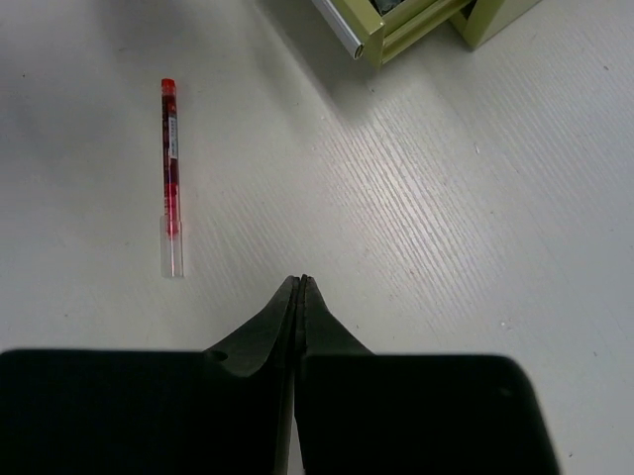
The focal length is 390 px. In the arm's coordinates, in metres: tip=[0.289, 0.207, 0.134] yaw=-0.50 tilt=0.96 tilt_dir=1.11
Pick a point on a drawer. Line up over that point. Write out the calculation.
Drawer: at (374, 35)
Going straight down, the gripper lands at: (318, 280)
Gap right in the image: about 0.033 m
Gap up in the image: about 0.129 m
Image right, in the arm's axes = (cos(yaw), sin(yaw)) = (cos(-0.50), sin(-0.50)) = (0.878, -0.479)
Image up, in the arm's axes = (-sin(yaw), cos(yaw)) = (0.479, 0.878)
Move = gap right * image right + gap up * image up = 0.033 * (0.878, -0.479) + 0.129 * (0.479, 0.878) = (0.091, 0.097) m
Goal = tip + move = (0.289, 0.207) + (0.091, 0.097) = (0.380, 0.304) m
Length of the move = sqrt(0.091^2 + 0.097^2) = 0.133 m
Lined up to begin with (within 0.02 m)? 0.133 >= 0.02, so no
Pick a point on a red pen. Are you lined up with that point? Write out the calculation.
Red pen: at (170, 222)
Going straight down, the gripper lands at: (318, 280)
Gap right in the image: about -0.103 m
Gap up in the image: about 0.040 m
Image right, in the arm's axes = (cos(yaw), sin(yaw)) = (cos(-0.50), sin(-0.50)) = (0.878, -0.479)
Image up, in the arm's axes = (-sin(yaw), cos(yaw)) = (0.479, 0.878)
Move = gap right * image right + gap up * image up = -0.103 * (0.878, -0.479) + 0.040 * (0.479, 0.878) = (-0.071, 0.084) m
Goal = tip + move = (0.289, 0.207) + (-0.071, 0.084) = (0.218, 0.291) m
Length of the move = sqrt((-0.071)^2 + 0.084^2) = 0.110 m
Lined up (within 0.02 m)? 0.110 >= 0.02, so no
